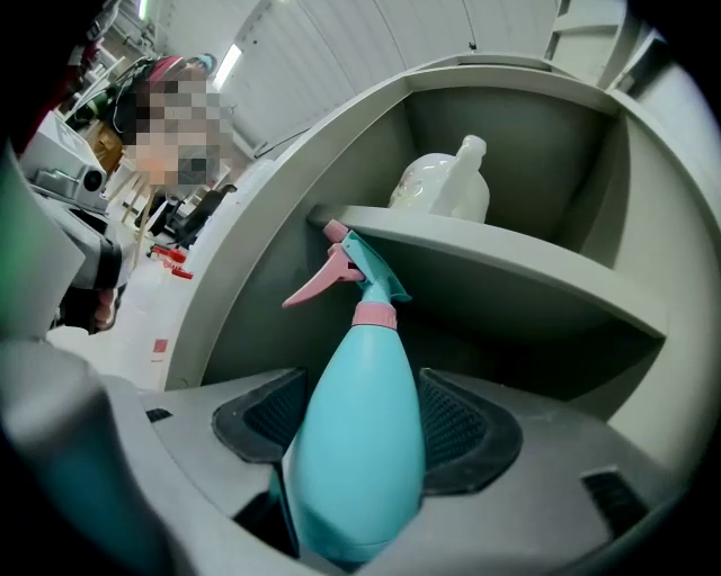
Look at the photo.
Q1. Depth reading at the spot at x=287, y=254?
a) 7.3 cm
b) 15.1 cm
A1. b

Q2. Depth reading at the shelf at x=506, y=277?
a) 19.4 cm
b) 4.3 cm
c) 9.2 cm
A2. c

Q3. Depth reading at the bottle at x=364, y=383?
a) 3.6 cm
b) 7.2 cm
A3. b

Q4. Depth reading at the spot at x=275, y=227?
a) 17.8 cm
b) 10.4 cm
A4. b

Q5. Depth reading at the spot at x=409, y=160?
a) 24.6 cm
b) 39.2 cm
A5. a

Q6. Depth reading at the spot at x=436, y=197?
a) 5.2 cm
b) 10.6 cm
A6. b

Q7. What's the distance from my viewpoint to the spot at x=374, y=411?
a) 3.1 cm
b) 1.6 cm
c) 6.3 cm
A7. c

